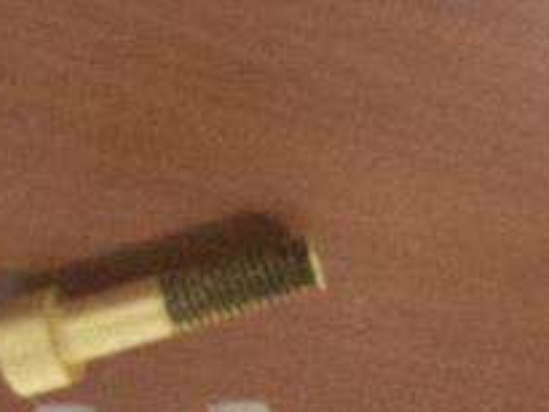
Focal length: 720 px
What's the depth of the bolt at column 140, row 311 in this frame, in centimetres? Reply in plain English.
Relative to the camera, the bolt at column 140, row 311 sits at a depth of 17.4 cm.

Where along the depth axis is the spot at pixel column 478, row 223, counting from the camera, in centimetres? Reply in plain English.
The spot at pixel column 478, row 223 is at a depth of 19.4 cm.

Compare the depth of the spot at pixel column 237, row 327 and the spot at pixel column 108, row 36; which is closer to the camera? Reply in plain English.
Comparing the spot at pixel column 237, row 327 and the spot at pixel column 108, row 36, the smaller distance from the camera belongs to the spot at pixel column 108, row 36.

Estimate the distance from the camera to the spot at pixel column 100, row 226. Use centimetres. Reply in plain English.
The z-distance from the camera to the spot at pixel column 100, row 226 is 18.4 cm.

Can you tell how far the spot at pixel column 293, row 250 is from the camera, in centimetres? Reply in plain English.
The distance from the camera to the spot at pixel column 293, row 250 comes out to 17.6 cm.

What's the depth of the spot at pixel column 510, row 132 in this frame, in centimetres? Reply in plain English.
From where the picture was taken, the spot at pixel column 510, row 132 is about 18.4 cm away.

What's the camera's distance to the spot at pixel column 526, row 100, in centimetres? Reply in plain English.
The camera sees the spot at pixel column 526, row 100 at a depth of 18.1 cm.

